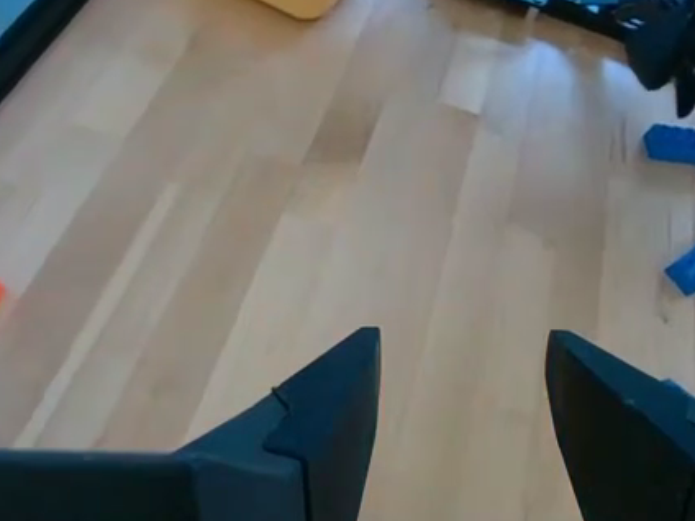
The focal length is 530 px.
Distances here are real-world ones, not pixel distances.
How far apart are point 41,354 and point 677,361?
493 millimetres

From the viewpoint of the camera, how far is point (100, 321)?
1.303ft

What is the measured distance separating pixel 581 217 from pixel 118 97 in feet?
1.41

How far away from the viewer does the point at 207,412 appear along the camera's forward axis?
376mm

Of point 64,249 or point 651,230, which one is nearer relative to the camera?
point 64,249

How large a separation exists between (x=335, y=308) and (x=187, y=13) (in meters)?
0.34

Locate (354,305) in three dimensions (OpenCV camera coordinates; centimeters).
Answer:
(0.7, 3.5, 42.2)

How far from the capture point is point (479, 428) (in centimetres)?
38.7

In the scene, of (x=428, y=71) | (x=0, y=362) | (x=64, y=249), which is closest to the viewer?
(x=0, y=362)

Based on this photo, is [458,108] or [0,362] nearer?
[0,362]

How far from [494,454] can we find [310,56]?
406mm

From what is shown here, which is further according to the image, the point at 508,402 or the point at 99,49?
the point at 99,49

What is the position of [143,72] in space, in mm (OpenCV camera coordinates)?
(-180, -168, 501)

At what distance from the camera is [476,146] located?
0.51 meters

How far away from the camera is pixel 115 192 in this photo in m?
0.45

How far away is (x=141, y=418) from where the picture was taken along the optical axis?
37.1cm

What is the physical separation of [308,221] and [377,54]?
0.21 m

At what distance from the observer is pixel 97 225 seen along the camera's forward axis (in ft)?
1.41

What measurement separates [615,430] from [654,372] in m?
0.42

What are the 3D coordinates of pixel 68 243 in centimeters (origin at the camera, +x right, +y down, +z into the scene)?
(-20.5, -1.3, 42.1)

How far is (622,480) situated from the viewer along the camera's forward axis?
0.231ft

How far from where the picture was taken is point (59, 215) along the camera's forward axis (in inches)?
16.96

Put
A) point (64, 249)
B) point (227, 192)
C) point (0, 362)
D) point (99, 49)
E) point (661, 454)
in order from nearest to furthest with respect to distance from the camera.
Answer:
point (661, 454) < point (0, 362) < point (64, 249) < point (227, 192) < point (99, 49)
